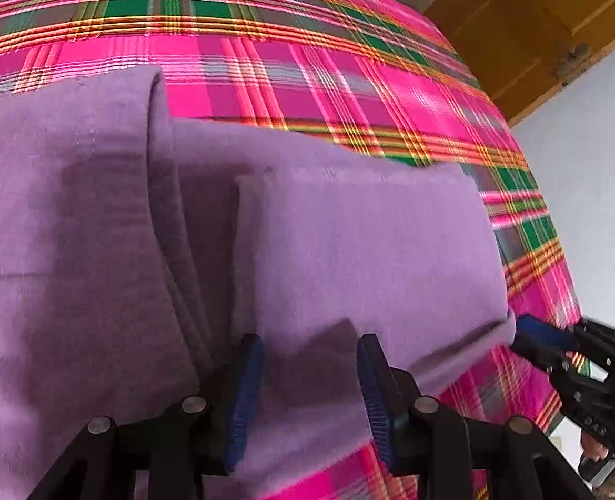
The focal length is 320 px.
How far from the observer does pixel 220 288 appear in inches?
5.06

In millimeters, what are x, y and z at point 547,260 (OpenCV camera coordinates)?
(297, 11, 318)

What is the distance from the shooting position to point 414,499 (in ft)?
0.442

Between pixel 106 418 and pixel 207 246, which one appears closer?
pixel 106 418

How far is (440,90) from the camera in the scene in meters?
0.346

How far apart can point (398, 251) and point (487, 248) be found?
88 mm

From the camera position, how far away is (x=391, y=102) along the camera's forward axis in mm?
271

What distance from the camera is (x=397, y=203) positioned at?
0.535ft

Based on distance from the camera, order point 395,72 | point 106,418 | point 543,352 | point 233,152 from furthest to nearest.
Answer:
point 395,72 > point 543,352 > point 233,152 > point 106,418

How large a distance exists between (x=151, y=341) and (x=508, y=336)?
215 mm

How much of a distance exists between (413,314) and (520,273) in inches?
7.67

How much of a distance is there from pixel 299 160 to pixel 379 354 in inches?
4.07

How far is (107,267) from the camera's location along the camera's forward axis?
0.096 metres

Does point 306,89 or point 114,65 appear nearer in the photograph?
point 114,65

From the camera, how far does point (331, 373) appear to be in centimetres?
12.6

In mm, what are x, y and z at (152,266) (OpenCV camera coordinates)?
(-55, 5, 104)

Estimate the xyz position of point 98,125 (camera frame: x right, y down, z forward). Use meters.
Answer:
(-0.074, -0.044, 0.090)

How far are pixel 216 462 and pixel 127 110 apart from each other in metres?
0.115

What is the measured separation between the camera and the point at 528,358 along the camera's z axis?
0.182 m

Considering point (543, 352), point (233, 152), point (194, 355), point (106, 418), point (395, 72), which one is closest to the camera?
point (106, 418)

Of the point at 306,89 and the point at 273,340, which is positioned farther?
the point at 306,89

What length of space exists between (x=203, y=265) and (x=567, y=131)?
1.225 metres

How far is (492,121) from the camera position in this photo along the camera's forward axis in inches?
15.83
